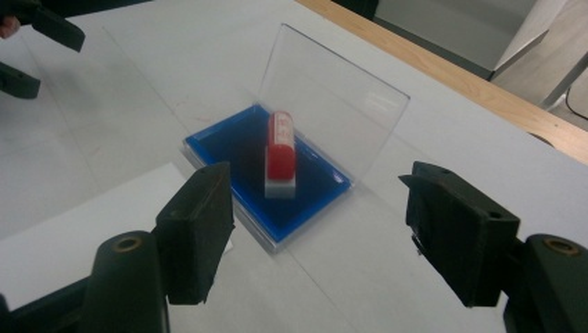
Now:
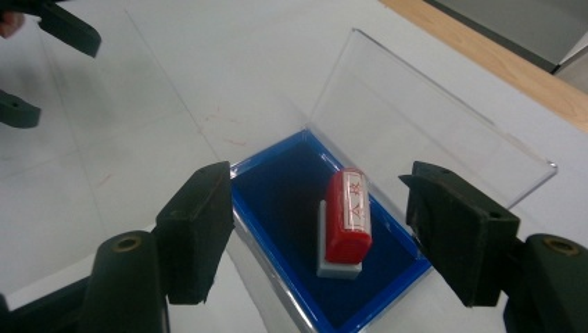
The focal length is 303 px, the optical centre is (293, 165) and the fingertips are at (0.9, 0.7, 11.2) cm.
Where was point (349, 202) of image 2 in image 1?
[277, 130]
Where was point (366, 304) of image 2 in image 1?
[302, 211]
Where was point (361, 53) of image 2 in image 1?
[290, 42]
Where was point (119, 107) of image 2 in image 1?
[104, 99]
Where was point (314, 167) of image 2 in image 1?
[263, 130]
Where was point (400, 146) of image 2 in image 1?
[326, 111]
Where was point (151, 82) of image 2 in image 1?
[129, 80]
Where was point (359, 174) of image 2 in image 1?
[286, 115]
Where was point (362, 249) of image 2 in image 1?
[289, 161]
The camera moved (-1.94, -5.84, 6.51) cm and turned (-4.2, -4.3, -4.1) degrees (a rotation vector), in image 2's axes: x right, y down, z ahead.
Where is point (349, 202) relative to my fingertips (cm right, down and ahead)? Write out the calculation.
Same point in image 1: (277, 130)
Lens distortion: small
Corrected for the turn = (277, 130) rotated by (4.2, 4.3, 4.1) degrees = (303, 107)
Shift in y = 107 − 202 = -95 px
Pixels from centre = 107 − 165 = -58 px
Depth = (focal length × move down − pixels from centre × move ahead) ÷ shift = (303 × (-5.84) − (-58) × 6.51) ÷ (-95) = (-1769.52 − (-377.58)) ÷ (-95) = -1391.94 ÷ (-95) = 14.7 cm
Right of the camera = (x − centre x) × depth ÷ focal length = (349 − 293) × 14.7 ÷ 303 = 2.7 cm
Down from the camera = (y − centre y) × depth ÷ focal length = (202 − 165) × 14.7 ÷ 303 = 1.8 cm
Offset = (right, down, depth) − fingertips = (2.7, 1.8, 14.7) − (0.9, 0.7, 11.2) = (1.8, 1.1, 3.5) cm
If I closed now, would that point be between the fingertips? no
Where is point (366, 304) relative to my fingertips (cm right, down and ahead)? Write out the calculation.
Same point in image 1: (302, 211)
Lens distortion: small
Corrected for the turn = (302, 211) rotated by (4.2, 4.3, 4.1) degrees = (322, 190)
Shift in y = 190 − 304 = -114 px
Pixels from centre = 190 − 165 = 25 px
Depth = (focal length × move down − pixels from centre × move ahead) ÷ shift = (303 × (-5.84) − 25 × 6.51) ÷ (-114) = (-1769.52 − 162.75) ÷ (-114) = -1932.27 ÷ (-114) = 16.9 cm
Right of the camera = (x − centre x) × depth ÷ focal length = (366 − 293) × 16.9 ÷ 303 = 4.1 cm
Down from the camera = (y − centre y) × depth ÷ focal length = (304 − 165) × 16.9 ÷ 303 = 7.8 cm
Offset = (right, down, depth) − fingertips = (4.1, 7.8, 16.9) − (0.9, 0.7, 11.2) = (3.2, 7.1, 5.7) cm
If I closed now, would that point be between the fingertips? no
